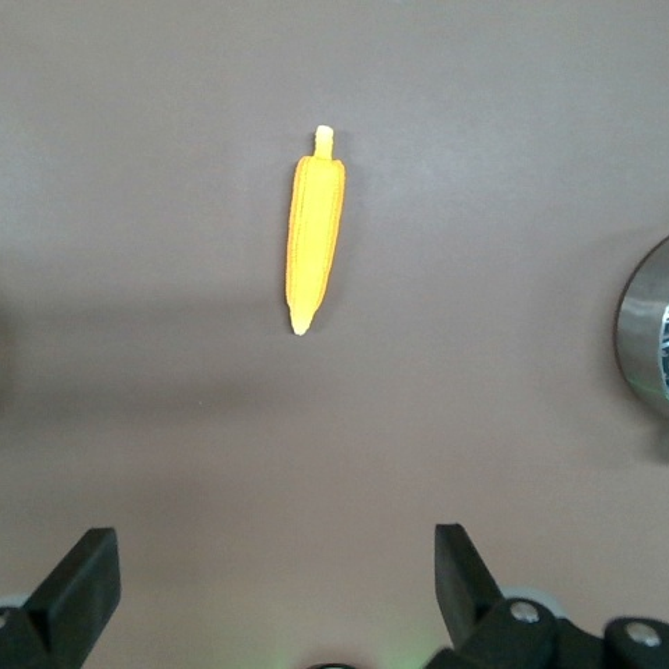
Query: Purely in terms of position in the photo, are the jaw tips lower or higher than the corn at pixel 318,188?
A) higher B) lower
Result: B
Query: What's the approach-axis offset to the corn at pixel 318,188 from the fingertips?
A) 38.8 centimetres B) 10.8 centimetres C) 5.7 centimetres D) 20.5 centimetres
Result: A
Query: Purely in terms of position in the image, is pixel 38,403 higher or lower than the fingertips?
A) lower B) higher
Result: B
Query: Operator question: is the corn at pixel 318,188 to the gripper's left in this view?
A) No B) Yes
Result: A
